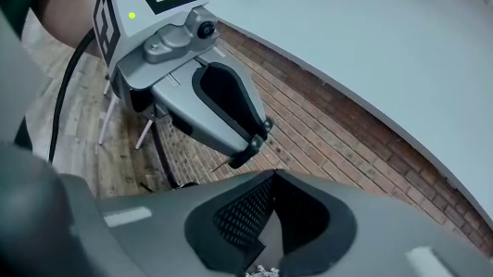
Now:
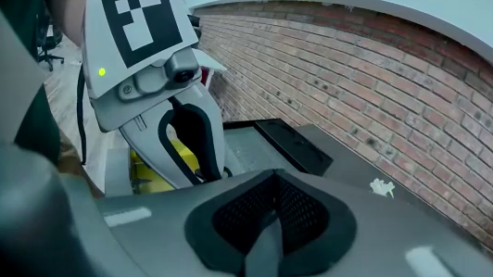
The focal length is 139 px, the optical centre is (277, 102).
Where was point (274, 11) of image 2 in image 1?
[253, 51]
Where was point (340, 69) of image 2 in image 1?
[296, 138]
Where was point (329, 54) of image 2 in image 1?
[290, 119]
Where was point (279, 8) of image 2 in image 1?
[258, 51]
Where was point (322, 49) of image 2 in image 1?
[285, 112]
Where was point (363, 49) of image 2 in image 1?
[322, 126]
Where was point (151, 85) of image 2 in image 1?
moved
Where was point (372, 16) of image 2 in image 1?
[340, 97]
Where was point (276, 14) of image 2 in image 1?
[254, 55]
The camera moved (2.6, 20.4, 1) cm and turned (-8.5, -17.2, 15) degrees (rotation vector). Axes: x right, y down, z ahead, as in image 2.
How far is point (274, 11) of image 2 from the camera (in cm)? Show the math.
In image 1: (253, 51)
Lens distortion: too large to triangulate
Estimated depth ≈ 103.0 cm
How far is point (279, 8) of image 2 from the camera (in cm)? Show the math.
In image 1: (258, 51)
Lens distortion: too large to triangulate
Estimated depth ≈ 99.7 cm
